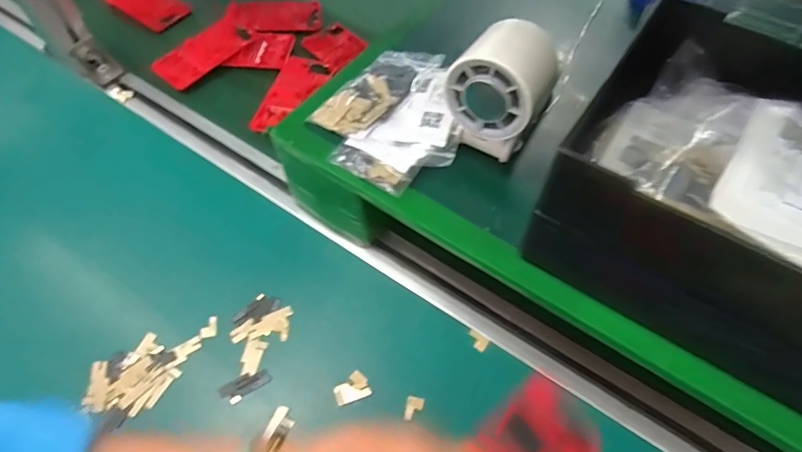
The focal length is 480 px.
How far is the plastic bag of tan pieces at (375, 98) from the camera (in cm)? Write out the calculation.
Opposite edges: (308, 119), (444, 55)
Real size ≈ 12.7 cm
Size in pixels = √((444 - 308)² + (119 - 55)²) = 150 px
Distance = focal length × real size / size in pixels = 480 × 12.7 / 150 = 40.6 cm
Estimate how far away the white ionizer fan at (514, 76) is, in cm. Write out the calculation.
Opposite edges: (537, 24), (462, 143)
Real size ≈ 9.9 cm
Size in pixels = √((537 - 462)² + (143 - 24)²) = 141 px
Distance = focal length × real size / size in pixels = 480 × 9.9 / 141 = 33.7 cm
